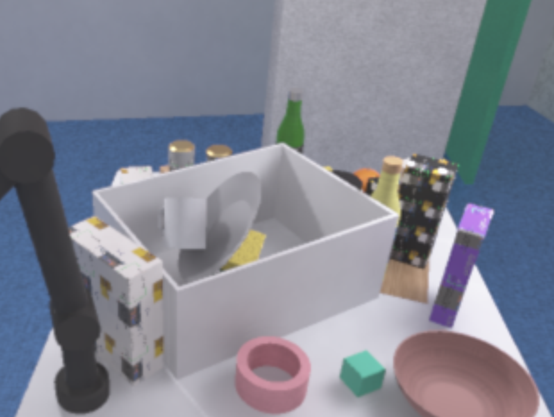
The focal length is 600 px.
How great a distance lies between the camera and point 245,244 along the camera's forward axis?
101.8 cm

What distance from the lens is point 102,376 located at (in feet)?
2.640

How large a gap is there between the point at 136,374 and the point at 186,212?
287 mm

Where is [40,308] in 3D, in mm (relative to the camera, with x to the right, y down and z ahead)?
(-903, 385, 2159)

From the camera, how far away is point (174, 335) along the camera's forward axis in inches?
32.50

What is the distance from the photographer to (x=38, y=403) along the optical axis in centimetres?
79.1

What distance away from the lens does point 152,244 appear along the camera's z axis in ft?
3.615

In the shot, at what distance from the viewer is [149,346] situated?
830 millimetres

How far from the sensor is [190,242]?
0.992 meters

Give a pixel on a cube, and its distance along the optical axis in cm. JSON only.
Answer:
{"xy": [361, 373], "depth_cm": 86.7}

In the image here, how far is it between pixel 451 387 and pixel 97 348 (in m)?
0.523

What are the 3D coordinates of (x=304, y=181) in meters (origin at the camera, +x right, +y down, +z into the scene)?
(0.048, -0.049, 1.159)

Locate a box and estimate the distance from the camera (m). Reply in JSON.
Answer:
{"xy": [122, 297], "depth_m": 0.765}

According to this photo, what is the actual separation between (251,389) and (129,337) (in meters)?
0.183

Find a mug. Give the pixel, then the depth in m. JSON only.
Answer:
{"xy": [183, 222], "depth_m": 0.990}

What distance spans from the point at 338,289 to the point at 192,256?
0.834 ft

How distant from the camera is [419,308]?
107.3cm
